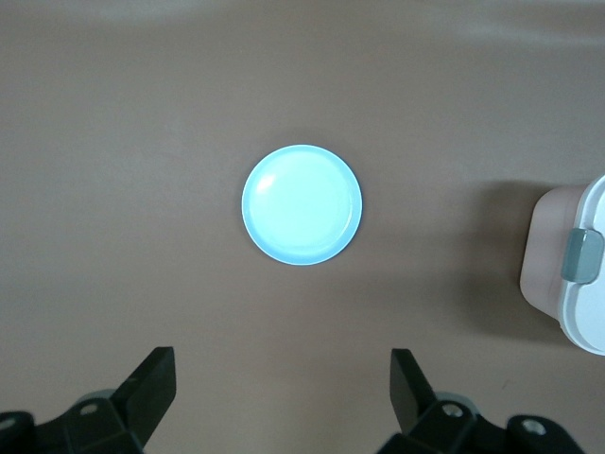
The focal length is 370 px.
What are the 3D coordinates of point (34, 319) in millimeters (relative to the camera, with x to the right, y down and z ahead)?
(-447, 145, 599)

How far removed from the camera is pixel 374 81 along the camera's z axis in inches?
22.42

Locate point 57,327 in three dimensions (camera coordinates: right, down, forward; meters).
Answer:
(-0.411, 0.160, 0.601)

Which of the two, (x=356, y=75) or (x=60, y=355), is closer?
(x=356, y=75)

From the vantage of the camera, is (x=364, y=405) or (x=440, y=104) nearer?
(x=440, y=104)

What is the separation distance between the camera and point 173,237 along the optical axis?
0.59 metres

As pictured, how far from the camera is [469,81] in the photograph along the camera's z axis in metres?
0.57

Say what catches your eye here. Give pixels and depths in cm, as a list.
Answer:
- white lidded box (579,285): 44.0 cm
- empty blue plate (301,204): 58.0 cm

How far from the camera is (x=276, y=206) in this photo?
1.905 ft

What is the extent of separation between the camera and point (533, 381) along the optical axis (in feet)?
2.01

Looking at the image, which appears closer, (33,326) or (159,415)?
(159,415)

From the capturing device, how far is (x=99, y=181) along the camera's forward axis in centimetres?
58.0

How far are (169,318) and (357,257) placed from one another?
324mm

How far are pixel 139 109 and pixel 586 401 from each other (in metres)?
0.88

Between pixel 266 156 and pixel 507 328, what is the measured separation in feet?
1.59

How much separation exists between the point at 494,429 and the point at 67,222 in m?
0.66

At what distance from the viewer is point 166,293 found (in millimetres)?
597

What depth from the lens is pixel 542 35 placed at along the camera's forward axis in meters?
0.56
